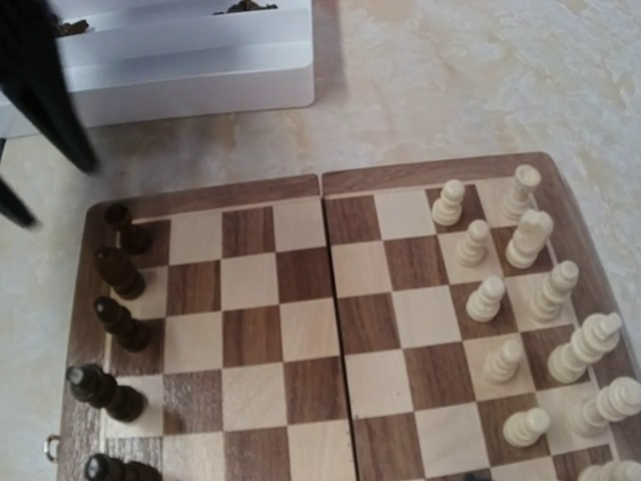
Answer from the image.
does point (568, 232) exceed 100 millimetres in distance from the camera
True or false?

True.

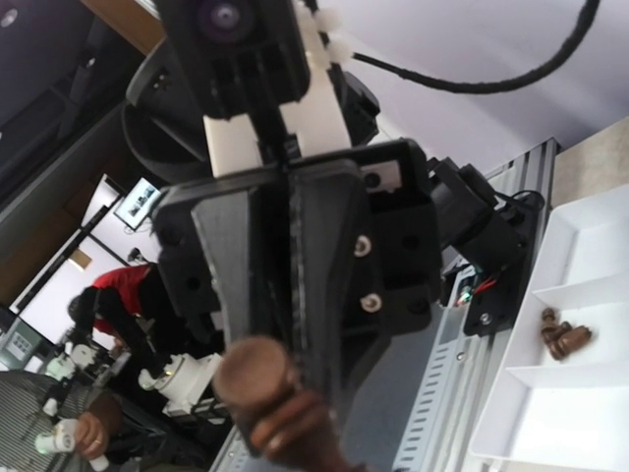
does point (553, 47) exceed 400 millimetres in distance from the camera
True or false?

True.

